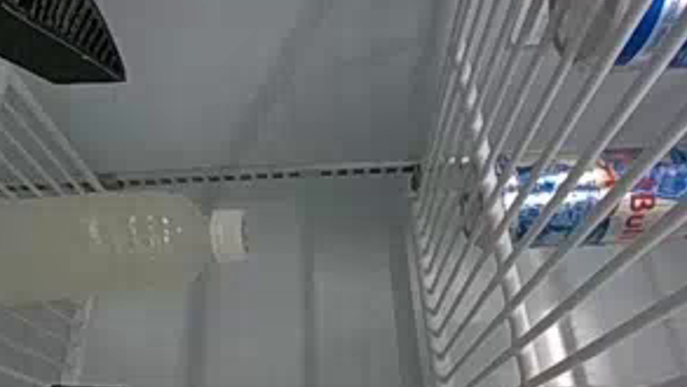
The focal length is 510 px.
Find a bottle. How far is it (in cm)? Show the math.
Pixel: (43, 249)
Endpoints: (95, 196), (101, 292)
Size in pixels = sqrt((101 - 95)**2 + (292 - 196)**2) = 96 px
True size ~ 5.2 cm
Distance = focal length * true size / size in pixels = 510 * 5.2 / 96 = 27.6 cm
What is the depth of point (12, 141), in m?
0.328
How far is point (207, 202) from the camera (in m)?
0.466
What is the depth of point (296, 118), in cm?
38.4
